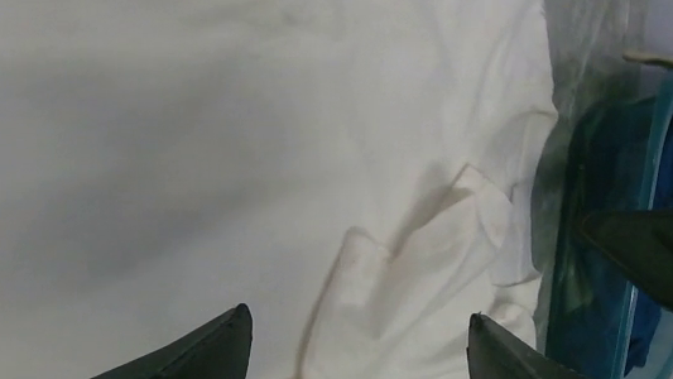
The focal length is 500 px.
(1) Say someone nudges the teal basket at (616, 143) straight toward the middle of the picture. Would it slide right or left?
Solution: left
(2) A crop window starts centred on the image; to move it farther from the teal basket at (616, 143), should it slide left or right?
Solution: left
